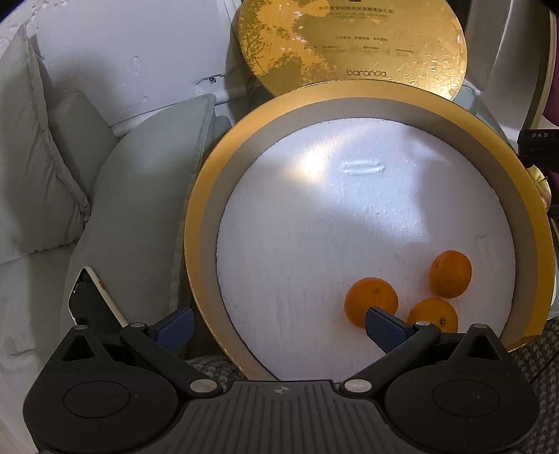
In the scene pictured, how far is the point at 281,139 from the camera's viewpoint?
0.326m

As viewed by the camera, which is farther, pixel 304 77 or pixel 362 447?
pixel 304 77

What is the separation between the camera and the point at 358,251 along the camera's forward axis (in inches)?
9.72

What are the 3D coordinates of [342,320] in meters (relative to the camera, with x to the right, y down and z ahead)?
(0.056, 0.082, 0.220)

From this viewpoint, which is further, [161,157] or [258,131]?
[161,157]

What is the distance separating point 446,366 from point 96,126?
0.653 meters

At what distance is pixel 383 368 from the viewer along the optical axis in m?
0.064

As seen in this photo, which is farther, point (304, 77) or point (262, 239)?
point (304, 77)

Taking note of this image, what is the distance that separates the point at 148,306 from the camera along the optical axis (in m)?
0.263

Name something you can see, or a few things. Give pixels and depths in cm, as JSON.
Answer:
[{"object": "gold lid", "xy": [350, 42], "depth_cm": 29.9}, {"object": "round gold box", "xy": [205, 195], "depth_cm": 24.8}, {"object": "phone", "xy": [91, 301], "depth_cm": 26.9}]

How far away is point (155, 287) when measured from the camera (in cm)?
27.3

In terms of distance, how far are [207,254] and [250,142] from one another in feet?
0.449

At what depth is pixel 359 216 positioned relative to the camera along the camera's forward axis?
26.4cm

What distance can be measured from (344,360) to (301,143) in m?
0.250

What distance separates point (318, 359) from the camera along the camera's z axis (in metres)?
0.207

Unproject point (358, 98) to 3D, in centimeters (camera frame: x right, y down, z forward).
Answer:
(9.9, -16.4, 29.7)

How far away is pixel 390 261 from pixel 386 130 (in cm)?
17.9

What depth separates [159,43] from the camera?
0.343m
